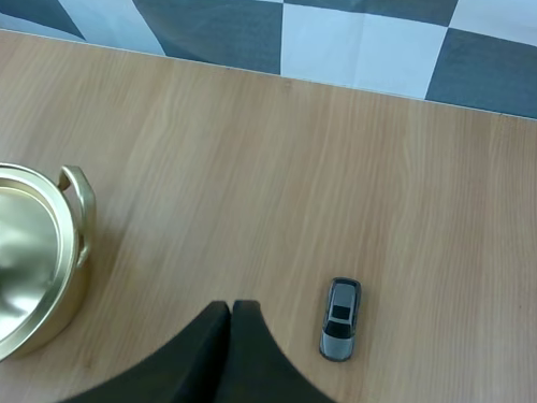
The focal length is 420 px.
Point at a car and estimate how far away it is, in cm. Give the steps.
Location: (337, 337)
Endpoints: (334, 361), (346, 279)
Size in pixels = √((346 - 334)² + (361 - 279)²) = 83 px
True size ≈ 6.5 cm
Distance = focal length × true size / size in pixels = 420 × 6.5 / 83 = 32.9 cm
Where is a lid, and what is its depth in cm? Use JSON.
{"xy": [13, 220], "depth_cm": 33.0}
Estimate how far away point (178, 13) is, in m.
0.433
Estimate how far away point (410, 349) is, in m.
0.340
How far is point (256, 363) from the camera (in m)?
0.079
